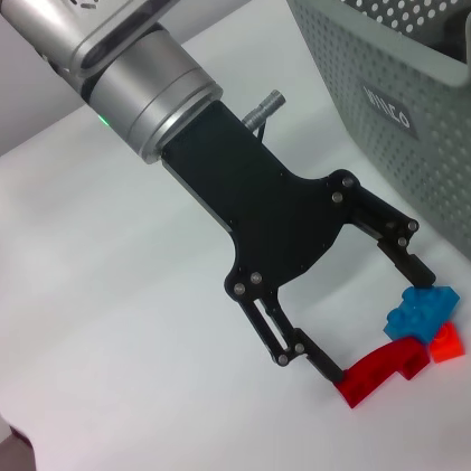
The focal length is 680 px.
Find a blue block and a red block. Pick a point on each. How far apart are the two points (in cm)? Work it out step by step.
Blue block: pixel (424, 309), depth ≈ 35.0 cm
Red block: pixel (405, 356), depth ≈ 34.0 cm
Gap across the image ≈ 2.5 cm
Depth gap = 35.0 - 34.0 = 1.0 cm
Straight-line distance = √(gap across the image² + depth gap²) = √(2.5² + 1.0²) = 2.7 cm
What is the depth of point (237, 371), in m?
0.396
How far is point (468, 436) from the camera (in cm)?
31.2
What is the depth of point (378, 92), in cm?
33.6
